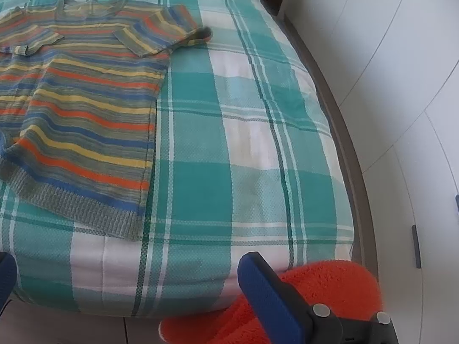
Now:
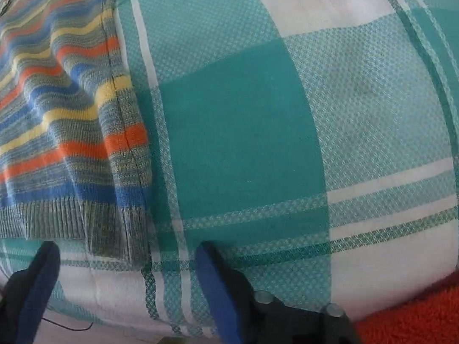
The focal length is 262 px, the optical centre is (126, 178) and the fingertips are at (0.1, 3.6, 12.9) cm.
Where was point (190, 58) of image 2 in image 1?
[191, 156]
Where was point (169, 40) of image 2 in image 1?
[184, 144]
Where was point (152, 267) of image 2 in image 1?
[149, 240]
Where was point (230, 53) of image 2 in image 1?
[208, 161]
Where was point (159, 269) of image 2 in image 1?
[153, 241]
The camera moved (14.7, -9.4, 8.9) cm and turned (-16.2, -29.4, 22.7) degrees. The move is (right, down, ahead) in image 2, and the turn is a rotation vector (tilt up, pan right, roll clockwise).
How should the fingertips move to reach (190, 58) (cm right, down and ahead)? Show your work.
Same point in image 1: (191, 156)
Lens distortion: large, but it has little effect on this depth
Corrected for the turn = (191, 156) rotated by (16.2, 29.4, -22.7) degrees = (346, -13)
Parallax in x = 346 - 190 = 156 px
Pixels from centre = 346 - 126 = 220 px
Depth = (focal length * move right - pixels from centre * move ahead) / parallax = (262 * 14.7 - 220 * 8.9) / 156 = (3851.4 - 1958) / 156 = 1893.4 / 156 = 12.1 cm
Right of the camera ~ 3.3 cm
Down from the camera ~ -6.2 cm
Offset = (right, down, depth) - fingertips = (3.3, -6.2, 12.1) - (0.1, 3.6, 12.9) = (3.2, -9.8, -0.8) cm
Between the fingers? no
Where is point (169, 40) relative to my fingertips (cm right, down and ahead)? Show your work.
Same point in image 1: (184, 144)
Lens distortion: large, but it has little effect on this depth
Corrected for the turn = (184, 144) rotated by (16.2, 29.4, -22.7) degrees = (328, -24)
Parallax in x = 328 - 169 = 159 px
Pixels from centre = 328 - 126 = 202 px
Depth = (focal length * move right - pixels from centre * move ahead) / parallax = (262 * 14.7 - 202 * 8.9) / 159 = (3851.4 - 1797.8) / 159 = 2053.6 / 159 = 12.9 cm
Right of the camera ~ 2.4 cm
Down from the camera ~ -7.7 cm
Offset = (right, down, depth) - fingertips = (2.4, -7.7, 12.9) - (0.1, 3.6, 12.9) = (2.3, -11.3, 0.0) cm
Between the fingers? no
